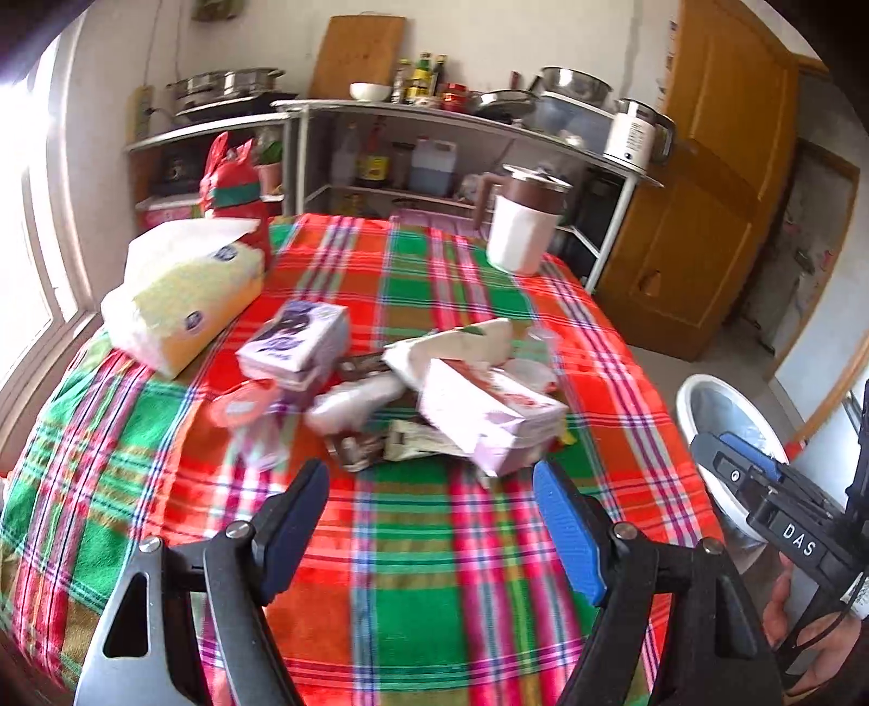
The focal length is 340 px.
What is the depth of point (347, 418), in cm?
18.7
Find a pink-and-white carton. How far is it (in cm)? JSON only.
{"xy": [505, 425], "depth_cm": 15.8}
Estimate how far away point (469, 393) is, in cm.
17.5
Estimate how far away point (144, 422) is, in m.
0.169
